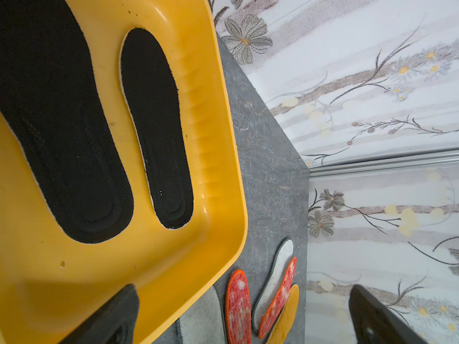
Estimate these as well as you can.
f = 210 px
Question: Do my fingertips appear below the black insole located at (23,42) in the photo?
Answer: yes

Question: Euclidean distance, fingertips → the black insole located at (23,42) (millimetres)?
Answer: ~240 mm

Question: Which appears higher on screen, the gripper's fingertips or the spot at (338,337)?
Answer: the gripper's fingertips

